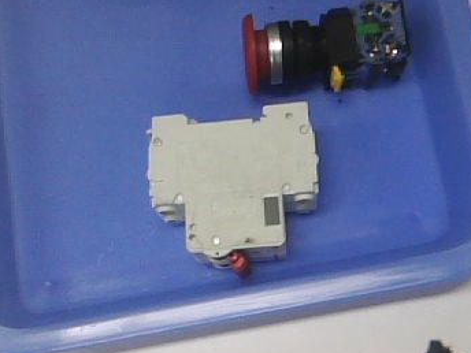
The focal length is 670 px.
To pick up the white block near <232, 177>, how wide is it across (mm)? Roughly 76 millimeters
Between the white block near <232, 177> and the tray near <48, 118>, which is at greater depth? The tray
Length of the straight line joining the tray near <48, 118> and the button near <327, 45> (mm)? Roughly 151 millimeters
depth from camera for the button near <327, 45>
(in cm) Roughly 31.9 centimeters
